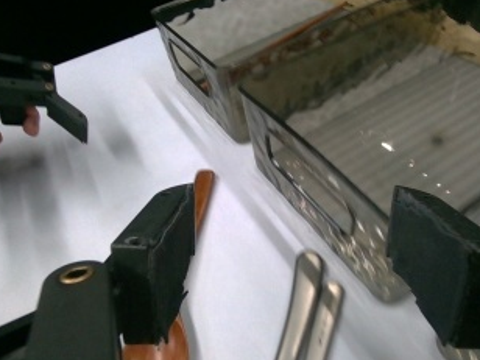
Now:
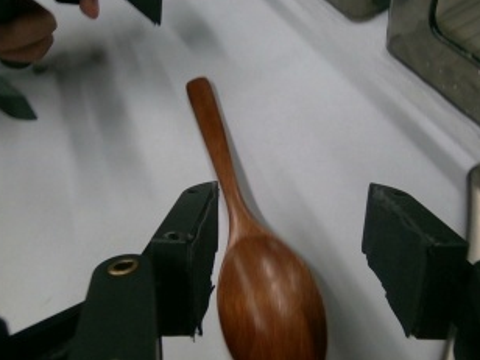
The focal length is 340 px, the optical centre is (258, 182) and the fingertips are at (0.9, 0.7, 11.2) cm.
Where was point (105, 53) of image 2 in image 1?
[43, 159]
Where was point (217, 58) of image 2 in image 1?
[136, 168]
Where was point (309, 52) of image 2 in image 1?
[204, 165]
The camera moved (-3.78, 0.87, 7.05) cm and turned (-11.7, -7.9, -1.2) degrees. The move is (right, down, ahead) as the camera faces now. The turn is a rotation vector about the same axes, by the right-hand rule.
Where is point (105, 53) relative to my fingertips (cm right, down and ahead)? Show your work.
Same point in image 1: (43, 159)
Lens distortion: small
With the camera's turn undone = (43, 159) rotated by (11.7, 7.9, 1.2) degrees = (99, 88)
Disparity in y = 88 - 53 = 35 px
Pixels from centre = 88 - 182 = -94 px
Depth = (focal length · move down - pixels from centre · move ahead) / disparity = (340 · 0.87 - (-94) · 7.05) / 35 = (295.8 - (-662.7)) / 35 = 958.5 / 35 = 27.4 cm
Right of the camera = (x - centre x) · depth / focal length = (105 - 258) · 27.4 / 340 = -12.3 cm
Down from the camera = (y - centre y) · depth / focal length = (53 - 182) · 27.4 / 340 = -10.4 cm
From the fingertips = (right, down, depth) - fingertips = (-12.3, -10.4, 27.4) - (0.9, 0.7, 11.2) = (-13.2, -11.1, 16.2) cm
Would closing now pinch that exact spot? no
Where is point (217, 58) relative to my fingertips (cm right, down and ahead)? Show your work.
Same point in image 1: (136, 168)
Lens distortion: small
With the camera's turn undone = (136, 168) rotated by (11.7, 7.9, 1.2) degrees = (185, 97)
Disparity in y = 97 - 58 = 39 px
Pixels from centre = 97 - 182 = -85 px
Depth = (focal length · move down - pixels from centre · move ahead) / disparity = (340 · 0.87 - (-85) · 7.05) / 39 = (295.8 - (-599.25)) / 39 = 895.05 / 39 = 22.9 cm
Right of the camera = (x - centre x) · depth / focal length = (217 - 258) · 22.9 / 340 = -2.8 cm
Down from the camera = (y - centre y) · depth / focal length = (58 - 182) · 22.9 / 340 = -8.4 cm
From the fingertips = (right, down, depth) - fingertips = (-2.8, -8.4, 22.9) - (0.9, 0.7, 11.2) = (-3.7, -9.1, 11.7) cm
Would closing now pinch that exact spot? no
